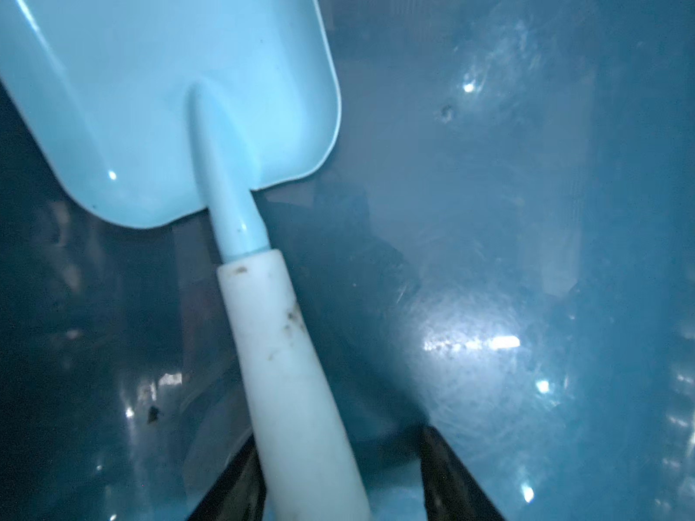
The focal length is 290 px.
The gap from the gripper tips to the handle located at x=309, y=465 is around 3.0 cm.
